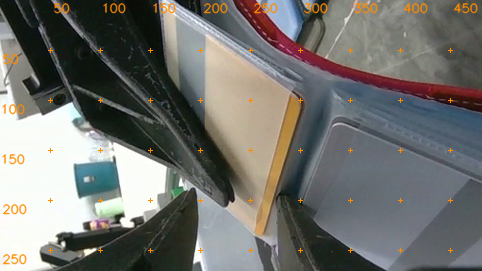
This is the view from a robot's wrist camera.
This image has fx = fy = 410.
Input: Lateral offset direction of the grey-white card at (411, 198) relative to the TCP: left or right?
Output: right
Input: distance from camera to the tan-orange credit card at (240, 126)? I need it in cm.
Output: 13.4 cm
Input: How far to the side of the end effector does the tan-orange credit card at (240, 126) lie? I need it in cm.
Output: 0.2 cm to the right
